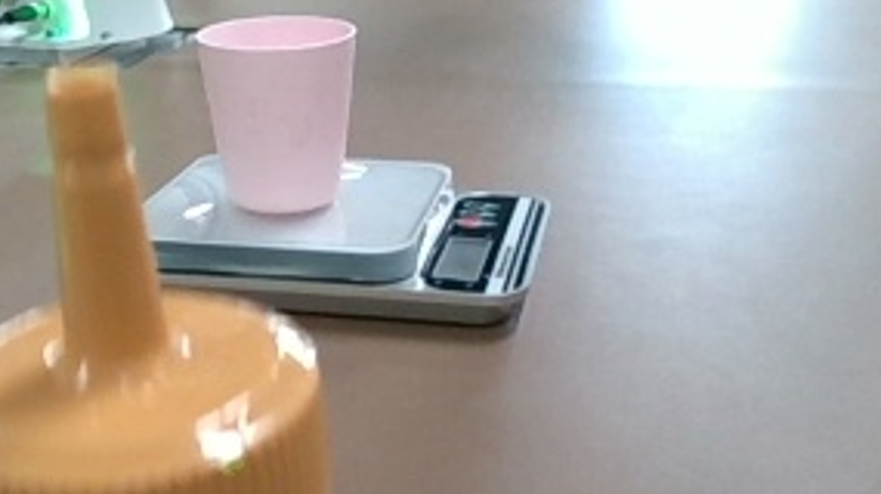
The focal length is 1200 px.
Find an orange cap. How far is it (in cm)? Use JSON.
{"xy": [125, 446], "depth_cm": 13.9}
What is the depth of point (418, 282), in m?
0.55
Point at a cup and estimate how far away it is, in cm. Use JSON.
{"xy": [276, 72], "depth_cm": 54.2}
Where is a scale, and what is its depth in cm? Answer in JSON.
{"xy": [406, 245], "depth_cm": 55.1}
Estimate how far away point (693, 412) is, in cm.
47.0
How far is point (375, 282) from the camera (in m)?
0.55
